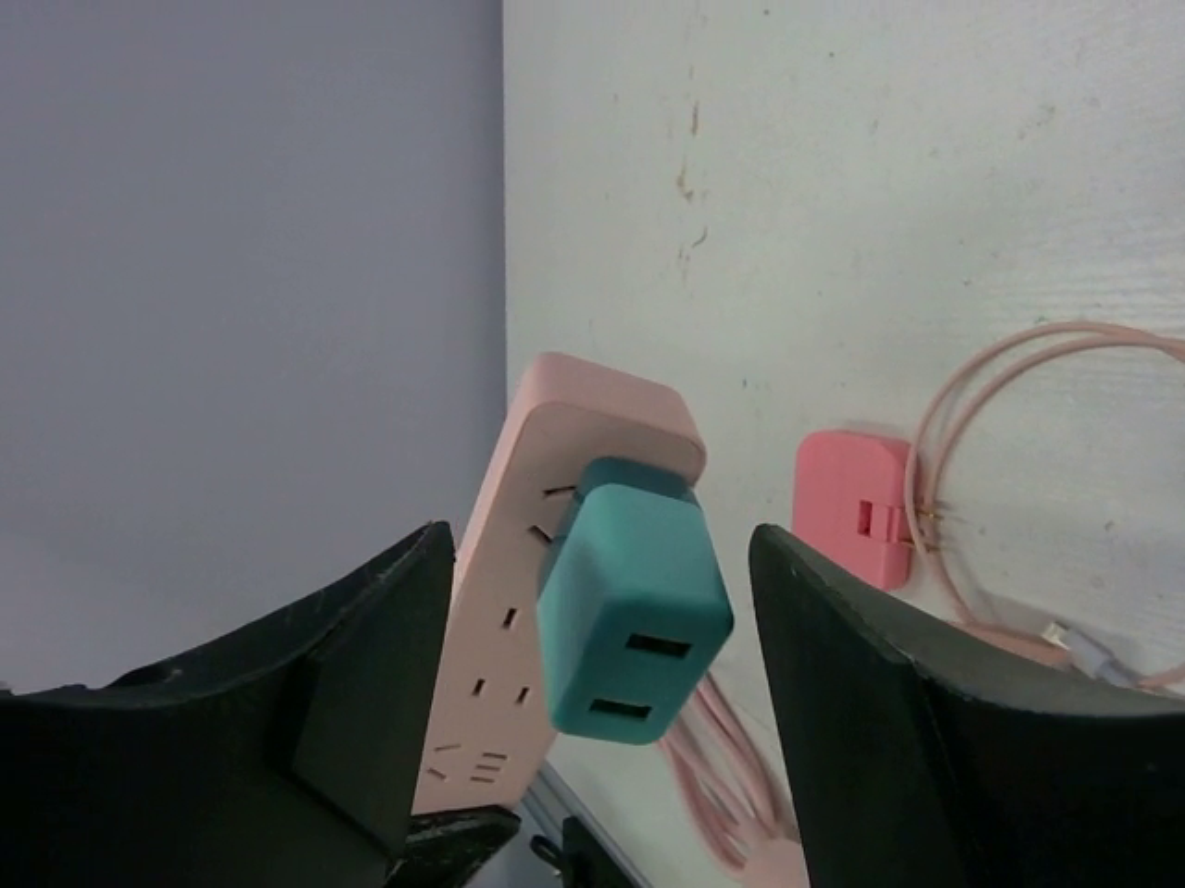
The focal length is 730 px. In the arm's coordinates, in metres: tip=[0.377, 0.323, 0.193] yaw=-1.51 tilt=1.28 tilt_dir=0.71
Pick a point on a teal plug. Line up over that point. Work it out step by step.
Teal plug: at (634, 602)
Where the gripper would land: (600, 543)
Error right in the image ≈ 0.027 m
Error up in the image ≈ -0.007 m
Image right, in the arm's axes = (cos(yaw), sin(yaw)) = (cos(-1.51), sin(-1.51)) = (0.061, -0.998)
Image up, in the arm's axes = (-sin(yaw), cos(yaw)) = (0.998, 0.061)
Move = error right × image right + error up × image up = 0.027 × (0.061, -0.998) + (-0.007) × (0.998, 0.061) = (-0.005, -0.027) m
New position = tip + move = (0.377, 0.323) + (-0.005, -0.027) = (0.372, 0.296) m
Length of the move = √((-0.005)² + (-0.027)²) = 0.027 m
Lined up before the move (within 0.02 m)? 0.027 ≥ 0.02, so no
